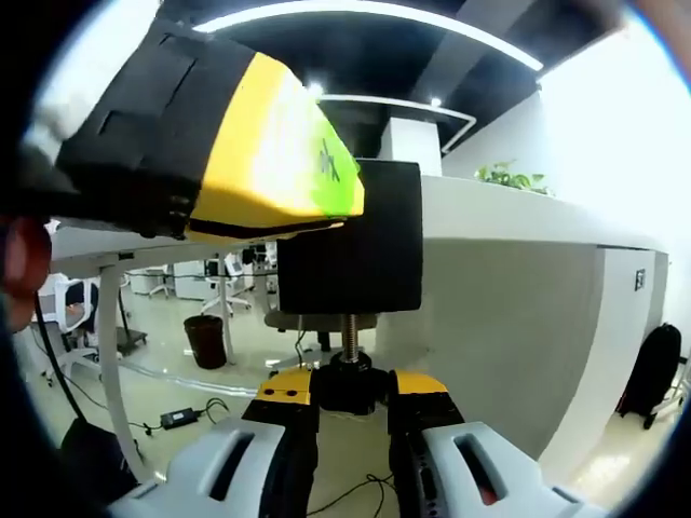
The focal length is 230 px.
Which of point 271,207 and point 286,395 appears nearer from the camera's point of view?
point 271,207

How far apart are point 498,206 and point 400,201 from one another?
0.05m

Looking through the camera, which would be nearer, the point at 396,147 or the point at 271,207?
the point at 271,207

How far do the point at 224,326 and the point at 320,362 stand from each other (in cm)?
60.3

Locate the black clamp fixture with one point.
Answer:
(346, 239)

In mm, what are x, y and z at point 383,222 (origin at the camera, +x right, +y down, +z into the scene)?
(9, -11, 72)

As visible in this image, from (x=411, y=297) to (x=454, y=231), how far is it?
2.9cm

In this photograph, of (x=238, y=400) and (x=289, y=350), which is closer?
(x=238, y=400)

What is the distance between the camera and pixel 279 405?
6.8 centimetres

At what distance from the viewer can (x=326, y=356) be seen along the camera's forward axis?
1153 mm

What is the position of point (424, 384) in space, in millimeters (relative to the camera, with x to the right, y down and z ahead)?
(28, 52, 81)

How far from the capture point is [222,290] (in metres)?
1.03

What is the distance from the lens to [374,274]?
73 millimetres

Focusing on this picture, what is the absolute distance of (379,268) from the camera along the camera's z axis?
73 millimetres

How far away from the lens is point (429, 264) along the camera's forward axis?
8.4 cm

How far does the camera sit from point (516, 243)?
0.08m

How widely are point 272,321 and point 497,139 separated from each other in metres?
3.73

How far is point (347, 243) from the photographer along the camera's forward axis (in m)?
0.07
